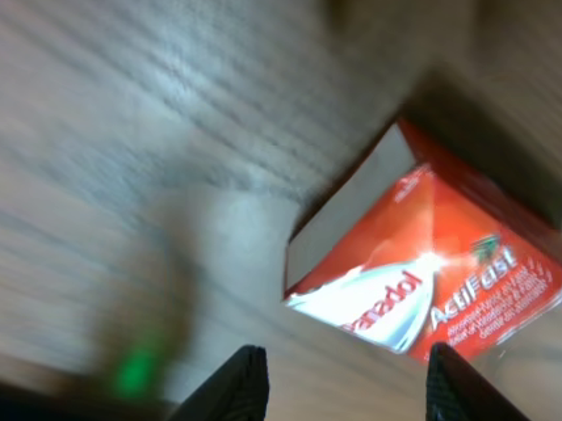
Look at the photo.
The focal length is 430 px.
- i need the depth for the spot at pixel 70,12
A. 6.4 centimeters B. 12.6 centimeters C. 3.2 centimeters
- B.
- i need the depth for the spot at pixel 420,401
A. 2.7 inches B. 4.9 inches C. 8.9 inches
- A.
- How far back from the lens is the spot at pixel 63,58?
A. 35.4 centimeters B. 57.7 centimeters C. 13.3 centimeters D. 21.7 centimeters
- C.
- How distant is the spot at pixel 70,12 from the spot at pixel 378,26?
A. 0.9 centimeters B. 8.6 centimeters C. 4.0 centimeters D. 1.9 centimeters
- B.
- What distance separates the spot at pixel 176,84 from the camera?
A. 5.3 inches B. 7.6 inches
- A.
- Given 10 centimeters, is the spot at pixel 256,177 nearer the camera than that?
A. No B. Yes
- A.
